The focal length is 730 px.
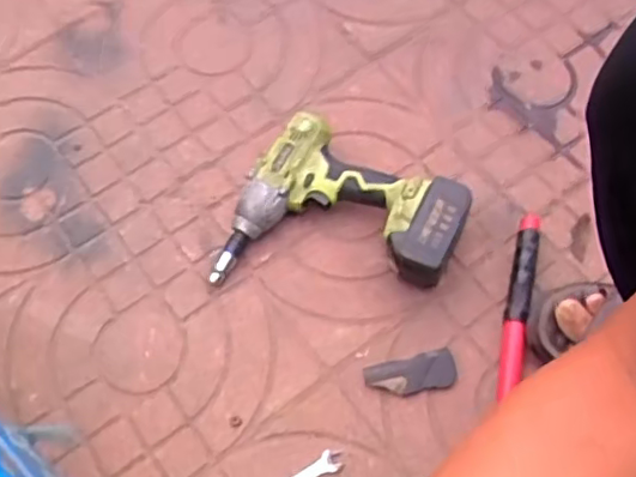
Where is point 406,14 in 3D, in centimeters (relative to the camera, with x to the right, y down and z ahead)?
(12.8, -32.3, 105.3)

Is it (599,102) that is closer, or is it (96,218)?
(599,102)

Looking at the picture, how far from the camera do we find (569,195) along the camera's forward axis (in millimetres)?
896

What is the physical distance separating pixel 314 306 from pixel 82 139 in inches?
14.76

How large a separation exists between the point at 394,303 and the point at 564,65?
43.6cm

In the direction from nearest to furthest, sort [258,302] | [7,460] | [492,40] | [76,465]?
[7,460] → [76,465] → [258,302] → [492,40]

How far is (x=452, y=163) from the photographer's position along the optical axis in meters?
0.918

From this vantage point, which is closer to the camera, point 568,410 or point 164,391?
point 568,410

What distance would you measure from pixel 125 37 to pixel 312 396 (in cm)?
57.3

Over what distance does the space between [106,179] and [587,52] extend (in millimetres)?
672

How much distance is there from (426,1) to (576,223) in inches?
16.20

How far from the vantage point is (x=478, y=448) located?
1.347 feet

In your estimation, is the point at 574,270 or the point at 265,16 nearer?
the point at 574,270

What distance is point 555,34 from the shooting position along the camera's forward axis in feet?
3.391

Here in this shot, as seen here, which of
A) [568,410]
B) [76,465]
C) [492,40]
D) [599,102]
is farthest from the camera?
[492,40]

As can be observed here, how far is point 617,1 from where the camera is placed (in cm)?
106.7

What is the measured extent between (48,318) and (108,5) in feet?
1.586

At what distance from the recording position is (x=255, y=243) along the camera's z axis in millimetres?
848

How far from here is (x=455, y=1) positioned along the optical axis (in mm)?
1072

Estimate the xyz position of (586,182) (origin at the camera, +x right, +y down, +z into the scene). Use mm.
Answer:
(333, -69, 906)

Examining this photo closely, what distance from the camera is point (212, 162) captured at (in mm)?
923

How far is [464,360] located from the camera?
0.803 metres

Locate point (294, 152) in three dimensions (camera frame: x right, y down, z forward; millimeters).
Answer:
(-28, -100, 849)
